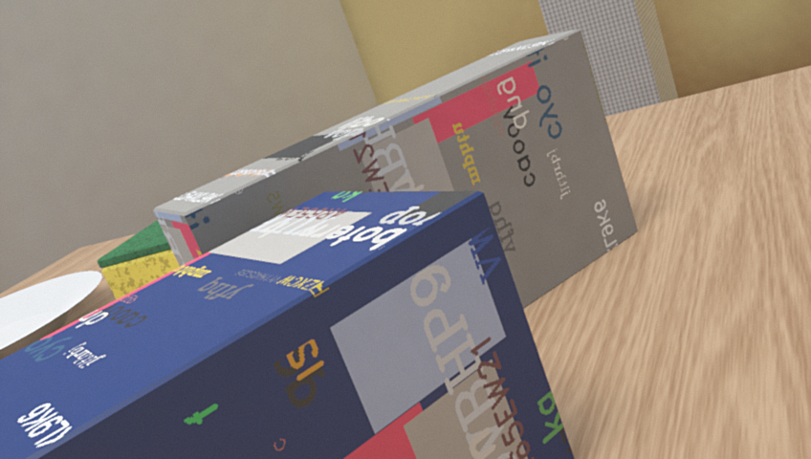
Along the optical axis, the spot at pixel (1, 207) is offset behind the spot at pixel (485, 272) by 310.9 centimetres.
Between the spot at pixel (633, 447) and the spot at pixel (32, 0), the lens is nearest to the spot at pixel (633, 447).
Measured from the camera, the spot at pixel (280, 29) is 425.4 centimetres away.
Between the spot at pixel (280, 29) and the spot at pixel (102, 292), the distance is 388.6 centimetres.
The spot at pixel (102, 292) has a depth from the camera of 56.6 centimetres.
From the look of it, the spot at pixel (550, 210) is 29.8 centimetres from the camera.
The segment joining the spot at pixel (485, 272) and the spot at pixel (1, 207) has a length of 355.2 centimetres.
